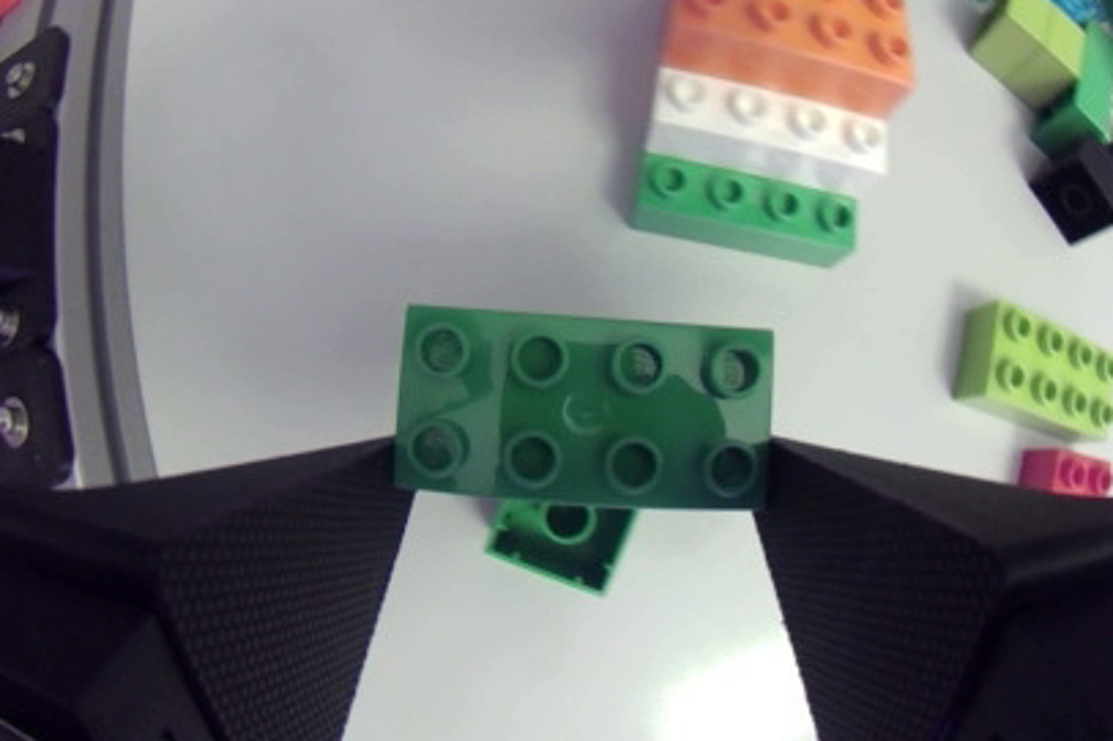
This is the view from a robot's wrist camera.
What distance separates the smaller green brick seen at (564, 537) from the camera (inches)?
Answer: 6 inches
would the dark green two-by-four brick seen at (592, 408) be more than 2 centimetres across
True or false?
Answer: true
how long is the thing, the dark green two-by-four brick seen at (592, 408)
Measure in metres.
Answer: 0.07 metres
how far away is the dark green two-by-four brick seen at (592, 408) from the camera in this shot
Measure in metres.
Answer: 0.11 metres
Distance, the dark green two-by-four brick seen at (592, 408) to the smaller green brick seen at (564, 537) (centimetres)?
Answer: 5 centimetres
